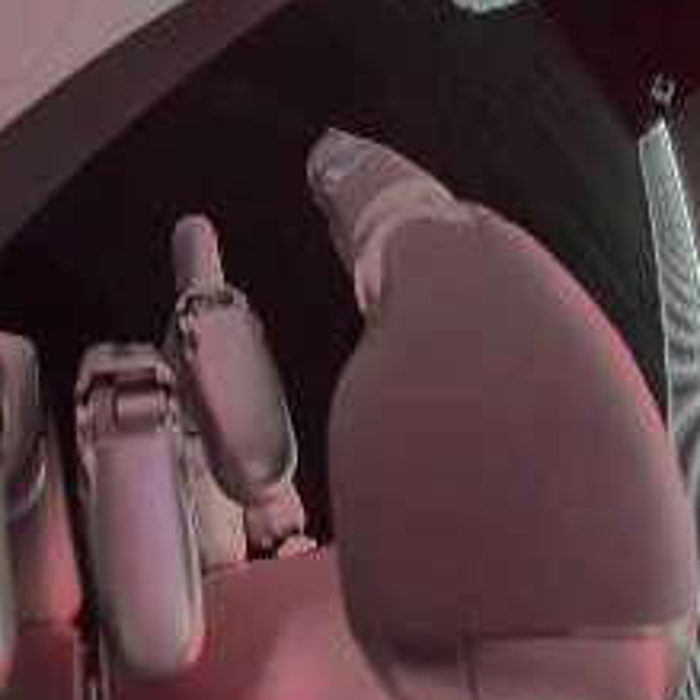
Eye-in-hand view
[request] please estimate depth for the surface at (17, 155)
[reply] 7.9 inches
[request] please estimate depth for the surface at (126, 81)
[reply] 10.4 inches
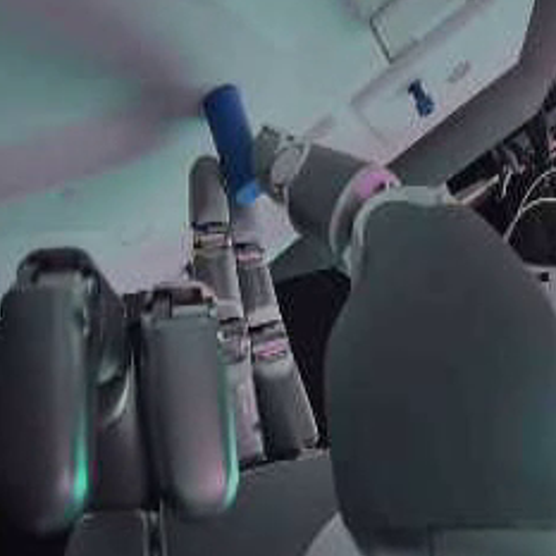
[request] please estimate depth for the surface at (445, 137)
[reply] 14.1 inches
[request] please estimate depth for the surface at (122, 194)
[reply] 6.3 inches
